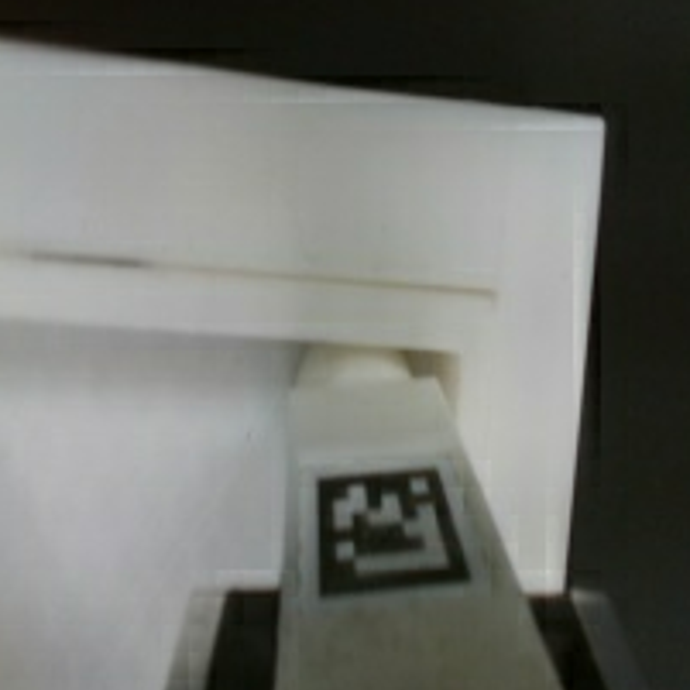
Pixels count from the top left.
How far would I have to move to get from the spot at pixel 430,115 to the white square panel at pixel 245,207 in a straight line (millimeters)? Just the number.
38
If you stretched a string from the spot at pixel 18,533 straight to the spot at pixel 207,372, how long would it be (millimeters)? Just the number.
52
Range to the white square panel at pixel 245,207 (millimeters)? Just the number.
106
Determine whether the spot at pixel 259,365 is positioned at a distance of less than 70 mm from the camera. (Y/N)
N
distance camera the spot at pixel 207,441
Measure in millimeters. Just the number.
139
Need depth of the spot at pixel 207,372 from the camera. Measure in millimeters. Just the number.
136
